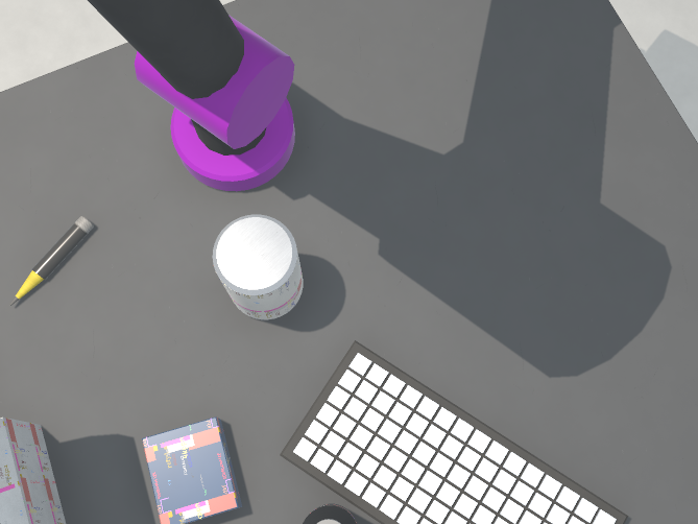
Estimate depth: the can at 259,266. I need it in cm. Digits only. 67.8
What is the depth value of the keyboard at 451,481 in cm? Digits only. 71.8
I want to know how far the marker at 55,256 is from the camera. I need it in cm. Digits only. 77.7
Which of the spot at 390,457 or the spot at 32,0 is the shorter distance from the camera? spot at 390,457
Can you tell if the spot at 285,113 is more than 100 centimetres away from the camera? nope
How far is the spot at 206,263 from where the picture was taken in cm? Digits only. 79.2
What's the length of the vector from the keyboard at 451,481 to the spot at 457,457 in cm? Digits only. 2.3
